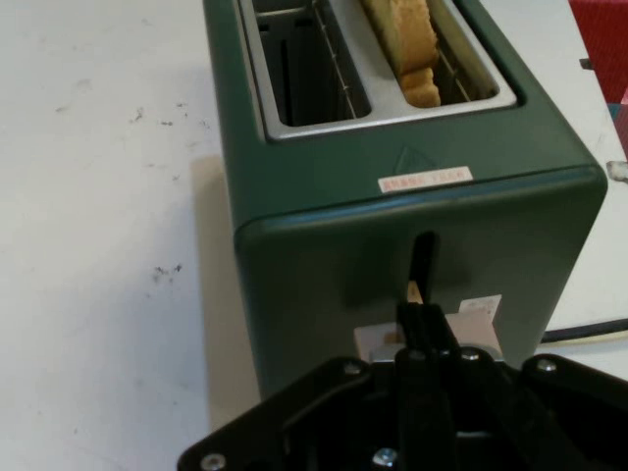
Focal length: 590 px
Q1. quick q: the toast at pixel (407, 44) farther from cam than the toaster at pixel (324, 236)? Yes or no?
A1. Yes.

